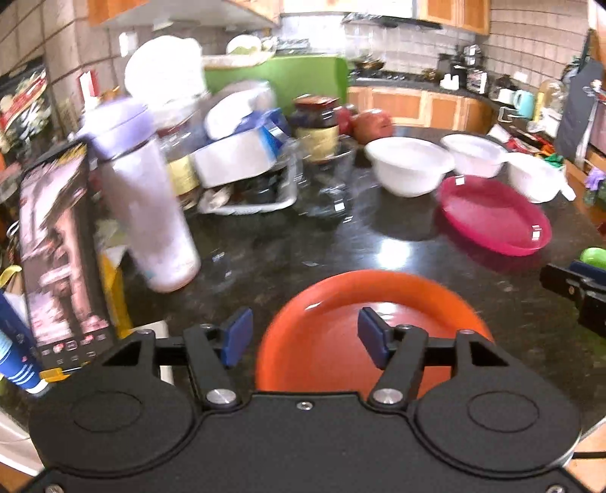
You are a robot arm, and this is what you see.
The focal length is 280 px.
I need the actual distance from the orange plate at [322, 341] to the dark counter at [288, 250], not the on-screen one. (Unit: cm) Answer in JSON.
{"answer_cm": 12.3}
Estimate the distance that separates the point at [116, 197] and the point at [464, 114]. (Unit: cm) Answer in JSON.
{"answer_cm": 300.5}
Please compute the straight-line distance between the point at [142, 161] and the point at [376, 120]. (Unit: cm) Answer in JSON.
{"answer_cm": 41.3}
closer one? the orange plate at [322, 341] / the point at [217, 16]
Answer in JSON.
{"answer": "orange plate at [322, 341]"}
